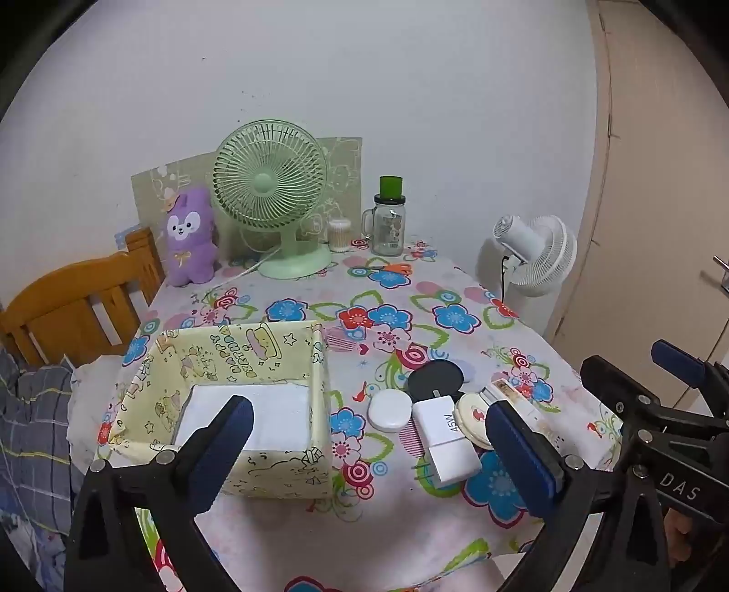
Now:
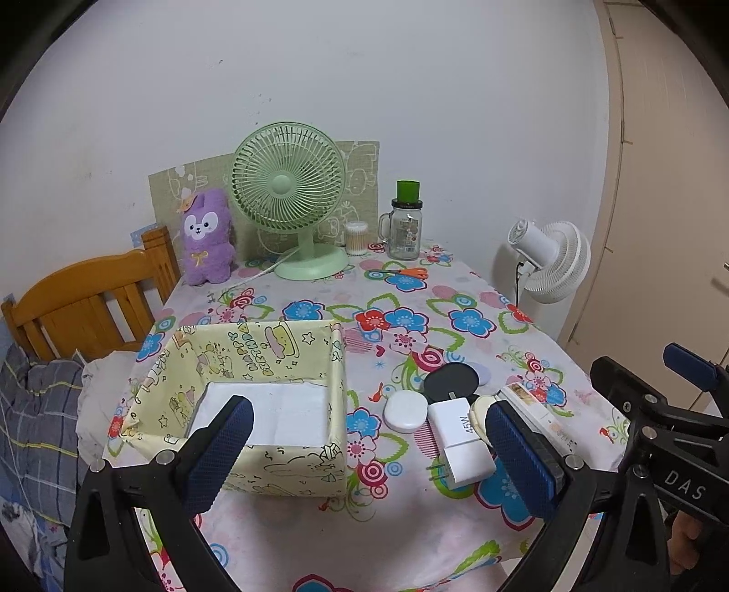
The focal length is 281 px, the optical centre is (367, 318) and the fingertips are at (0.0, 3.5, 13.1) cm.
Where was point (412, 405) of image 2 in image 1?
[396, 403]
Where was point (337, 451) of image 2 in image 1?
[319, 455]
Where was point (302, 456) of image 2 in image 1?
[284, 461]
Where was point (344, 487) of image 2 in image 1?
[330, 489]
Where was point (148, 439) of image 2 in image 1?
[135, 446]
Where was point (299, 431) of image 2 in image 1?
[283, 432]
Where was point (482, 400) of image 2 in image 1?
[467, 397]
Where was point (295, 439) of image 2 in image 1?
[278, 442]
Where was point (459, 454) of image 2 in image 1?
[444, 452]
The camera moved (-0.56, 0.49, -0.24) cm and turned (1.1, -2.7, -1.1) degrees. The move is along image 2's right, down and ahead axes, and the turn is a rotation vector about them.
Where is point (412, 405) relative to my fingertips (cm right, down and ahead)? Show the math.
Same point in image 1: (396, 403)
Lens distortion: small
Without the rotation = (396, 403) rotated by (-1.1, 2.7, 1.1) degrees = (408, 410)
Shift in y = 410 - 405 = 5 px, too small to triangulate
Estimated depth ≈ 29.6 cm
Right of the camera ≈ 5.0 cm
Down from the camera ≈ 9.5 cm
Offset = (right, down, depth) - fingertips = (5.0, 9.5, 29.6) - (0.0, 3.5, 13.1) = (5.0, 6.0, 16.5) cm
Between the fingers? no
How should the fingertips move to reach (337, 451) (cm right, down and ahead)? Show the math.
Same point in image 1: (319, 455)
Lens distortion: small
Without the rotation = (319, 455) rotated by (-1.1, 2.7, 1.1) degrees = (329, 460)
Shift in y = 460 - 451 = 9 px, too small to triangulate
Estimated depth ≈ 17.4 cm
Right of the camera ≈ -2.0 cm
Down from the camera ≈ 9.0 cm
Offset = (right, down, depth) - fingertips = (-2.0, 9.0, 17.4) - (0.0, 3.5, 13.1) = (-2.0, 5.5, 4.3) cm
Between the fingers? no
